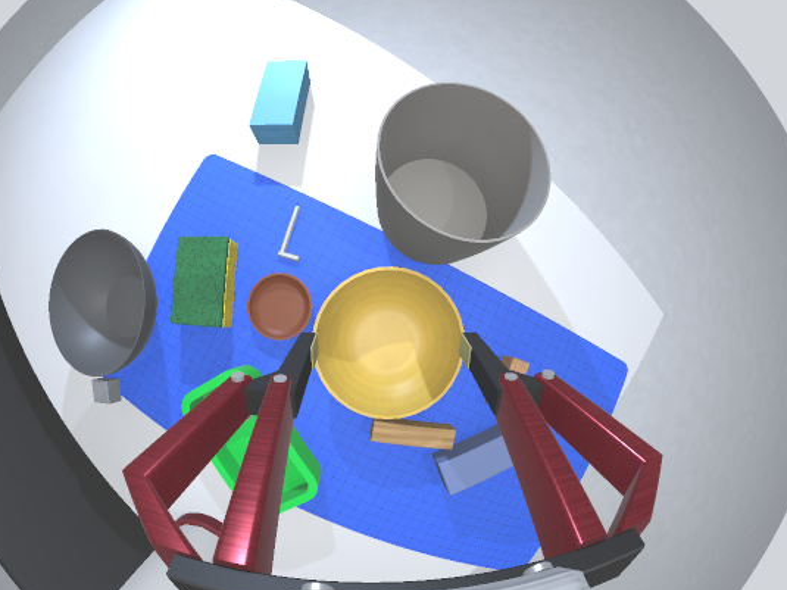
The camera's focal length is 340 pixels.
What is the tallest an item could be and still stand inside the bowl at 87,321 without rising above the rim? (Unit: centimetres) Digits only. 6.5
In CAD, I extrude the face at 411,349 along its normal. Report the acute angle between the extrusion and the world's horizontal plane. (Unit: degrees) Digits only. 89
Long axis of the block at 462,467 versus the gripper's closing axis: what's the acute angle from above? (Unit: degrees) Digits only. 21
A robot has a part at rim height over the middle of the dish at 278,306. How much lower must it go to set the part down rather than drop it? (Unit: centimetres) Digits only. 0.8
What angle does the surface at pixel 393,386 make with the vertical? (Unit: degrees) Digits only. 54
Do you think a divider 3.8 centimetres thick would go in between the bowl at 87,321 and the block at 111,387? nope
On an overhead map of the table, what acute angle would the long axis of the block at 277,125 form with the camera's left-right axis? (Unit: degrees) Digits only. 86
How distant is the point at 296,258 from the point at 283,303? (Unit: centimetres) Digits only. 4.7
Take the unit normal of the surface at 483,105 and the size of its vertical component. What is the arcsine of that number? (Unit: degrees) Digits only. 2
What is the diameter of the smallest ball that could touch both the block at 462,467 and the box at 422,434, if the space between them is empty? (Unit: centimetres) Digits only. 0.5
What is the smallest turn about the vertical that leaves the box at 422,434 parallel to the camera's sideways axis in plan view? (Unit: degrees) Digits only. 9
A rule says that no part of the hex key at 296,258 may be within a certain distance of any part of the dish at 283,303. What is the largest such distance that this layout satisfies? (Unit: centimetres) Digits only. 1.7
